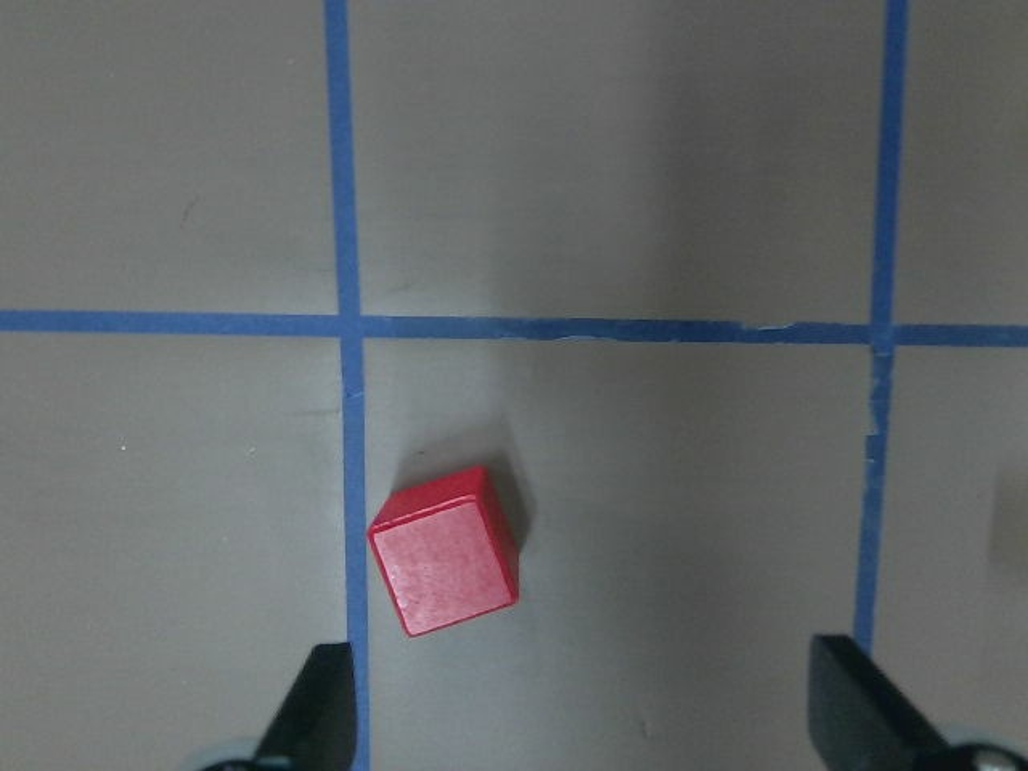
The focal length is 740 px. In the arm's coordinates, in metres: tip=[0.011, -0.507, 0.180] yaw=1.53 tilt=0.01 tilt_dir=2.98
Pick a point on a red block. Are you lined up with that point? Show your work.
Red block: at (444, 550)
Where the gripper would land: (547, 473)
Gap right in the picture ~ -0.044 m
Gap up in the picture ~ -0.020 m
Picture right, in the arm's axes = (cos(yaw), sin(yaw)) = (cos(1.53), sin(1.53)) = (0.041, 0.999)
Picture up, in the arm's axes = (-sin(yaw), cos(yaw)) = (-0.999, 0.041)
Move = gap right * picture right + gap up * picture up = -0.044 * (0.041, 0.999) + (-0.020) * (-0.999, 0.041) = (0.018, -0.045) m
Target = tip + move = (0.011, -0.507) + (0.018, -0.045) = (0.029, -0.552) m
Distance to move = sqrt(0.018**2 + (-0.045)**2) = 0.048 m
Lined up (within 0.02 m)? 0.048 >= 0.02, so no
